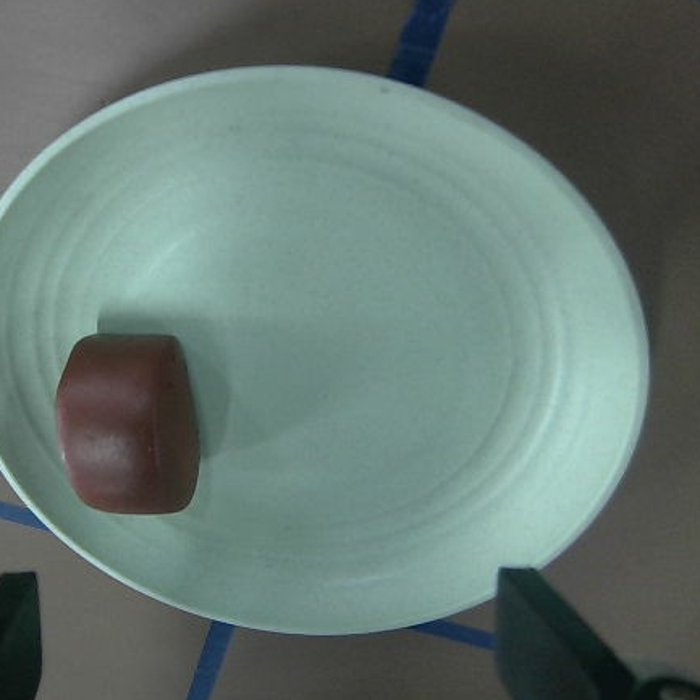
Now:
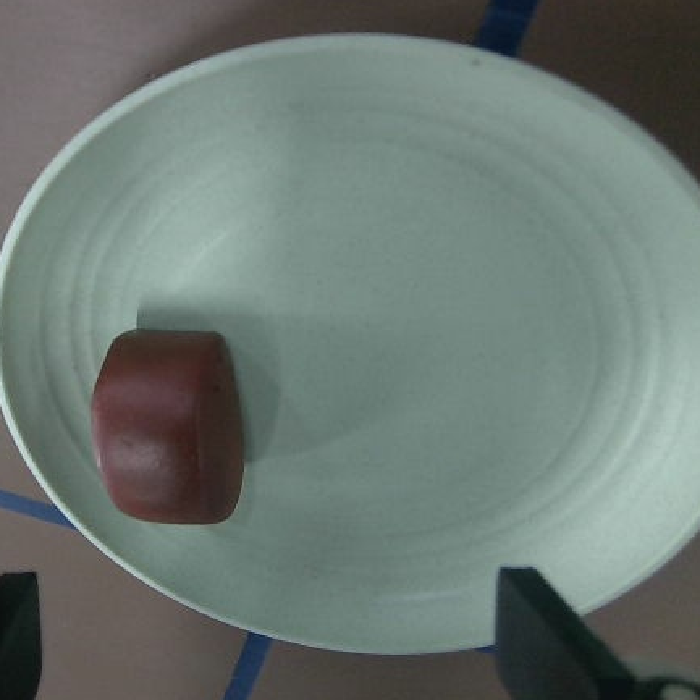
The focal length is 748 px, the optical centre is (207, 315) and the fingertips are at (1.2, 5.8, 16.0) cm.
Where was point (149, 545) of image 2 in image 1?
[113, 539]
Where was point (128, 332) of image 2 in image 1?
[89, 336]
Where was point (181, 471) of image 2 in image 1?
[139, 461]
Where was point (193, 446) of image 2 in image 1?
[150, 439]
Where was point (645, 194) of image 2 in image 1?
[538, 203]
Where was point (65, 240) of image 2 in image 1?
[29, 251]
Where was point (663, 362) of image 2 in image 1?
[567, 353]
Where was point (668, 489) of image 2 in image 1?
[578, 467]
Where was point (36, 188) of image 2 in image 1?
[2, 203]
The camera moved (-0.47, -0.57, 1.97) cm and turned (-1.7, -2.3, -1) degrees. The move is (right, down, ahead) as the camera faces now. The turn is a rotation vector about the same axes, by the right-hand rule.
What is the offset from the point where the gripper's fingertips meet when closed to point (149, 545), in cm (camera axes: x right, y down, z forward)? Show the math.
In image 1: (113, 539)
Lens distortion: small
Corrected for the turn = (113, 539) rotated by (1.7, 2.3, 1) degrees = (140, 513)
Shift in y = 513 − 545 = -32 px
Pixels from centre = 513 − 315 = 198 px
Depth = (focal length × move down − pixels from centre × move ahead) ÷ shift = (748 × (-0.57) − 198 × 1.97) ÷ (-32) = (-426.36 − 390.06) ÷ (-32) = -816.42 ÷ (-32) = 25.5 cm
Right of the camera = (x − centre x) × depth ÷ focal length = (149 − 207) × 25.5 ÷ 748 = -2.0 cm
Down from the camera = (y − centre y) × depth ÷ focal length = (545 − 315) × 25.5 ÷ 748 = 7.8 cm
Offset = (right, down, depth) − fingertips = (-2.0, 7.8, 25.5) − (1.2, 5.8, 16.0) = (-3.2, 2.0, 9.5) cm
If I closed now, would that point be between the fingertips? no
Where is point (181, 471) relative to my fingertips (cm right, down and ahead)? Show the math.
In image 1: (139, 461)
Lens distortion: small
Corrected for the turn = (139, 461) rotated by (1.7, 2.3, 1) degrees = (167, 437)
Shift in y = 437 − 471 = -34 px
Pixels from centre = 437 − 315 = 122 px
Depth = (focal length × move down − pixels from centre × move ahead) ÷ shift = (748 × (-0.57) − 122 × 1.97) ÷ (-34) = (-426.36 − 240.34) ÷ (-34) = -666.7 ÷ (-34) = 19.6 cm
Right of the camera = (x − centre x) × depth ÷ focal length = (181 − 207) × 19.6 ÷ 748 = -0.7 cm
Down from the camera = (y − centre y) × depth ÷ focal length = (471 − 315) × 19.6 ÷ 748 = 4.1 cm
Offset = (right, down, depth) − fingertips = (-0.7, 4.1, 19.6) − (1.2, 5.8, 16.0) = (-1.9, -1.7, 3.6) cm
If I closed now, would that point be between the fingertips? no
